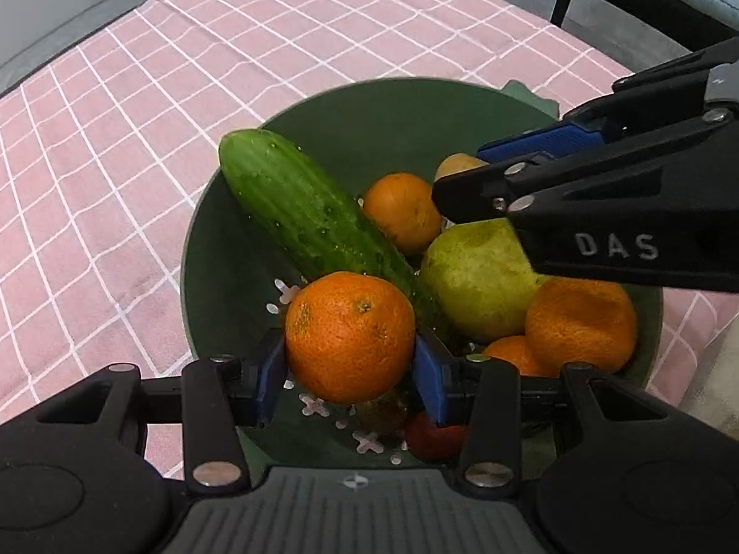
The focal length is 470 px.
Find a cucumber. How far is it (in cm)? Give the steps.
Position in the image: (306, 211)
Edges: (300, 271), (364, 214)
Size in the image = √((364 − 300)² + (271 − 214)²) = 86 px
True size ≈ 3.5 cm
Depth = focal length × true size / size in the image = 470 × 3.5 / 86 = 19.1 cm
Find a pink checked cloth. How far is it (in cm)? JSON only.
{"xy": [19, 261], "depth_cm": 26.5}
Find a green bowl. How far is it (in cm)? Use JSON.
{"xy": [368, 129], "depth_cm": 23.8}
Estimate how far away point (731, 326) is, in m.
0.224
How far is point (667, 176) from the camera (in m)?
0.077
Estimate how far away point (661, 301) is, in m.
0.152
